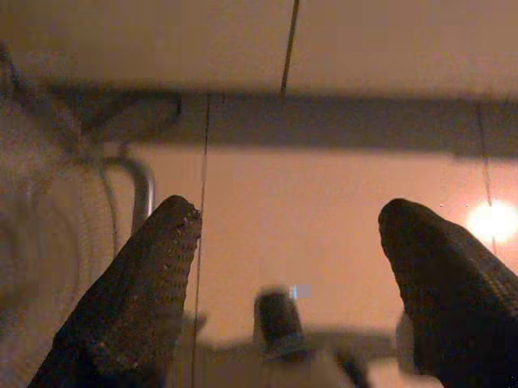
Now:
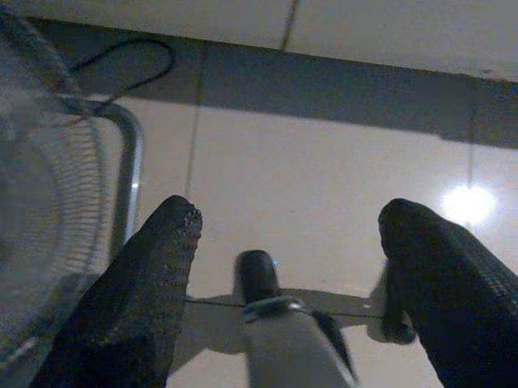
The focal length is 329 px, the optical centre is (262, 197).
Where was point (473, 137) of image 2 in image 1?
[486, 156]
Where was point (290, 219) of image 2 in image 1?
[305, 254]
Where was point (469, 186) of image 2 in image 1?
[490, 205]
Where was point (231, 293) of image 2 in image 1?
[252, 340]
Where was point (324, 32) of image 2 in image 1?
[321, 69]
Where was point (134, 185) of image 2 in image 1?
hidden
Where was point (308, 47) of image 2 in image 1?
[308, 84]
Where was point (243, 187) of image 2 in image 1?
[255, 226]
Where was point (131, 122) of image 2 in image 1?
[142, 166]
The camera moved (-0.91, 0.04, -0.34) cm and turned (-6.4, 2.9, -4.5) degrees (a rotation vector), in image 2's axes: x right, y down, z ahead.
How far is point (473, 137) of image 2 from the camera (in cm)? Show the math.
In image 1: (486, 156)
Lens distortion: small
Corrected for the turn = (486, 156) rotated by (6.4, -2.9, 4.5) degrees = (470, 137)
Parallax in x = 470 - 473 = -3 px, too small to triangulate
Depth by eye: about 68.2 cm
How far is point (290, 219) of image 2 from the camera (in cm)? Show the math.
In image 1: (305, 254)
Lens distortion: small
Corrected for the turn = (305, 254) rotated by (6.4, -2.9, 4.5) degrees = (285, 219)
Parallax in x = 285 - 290 = -5 px, too small to triangulate
Depth by eye: about 64.1 cm
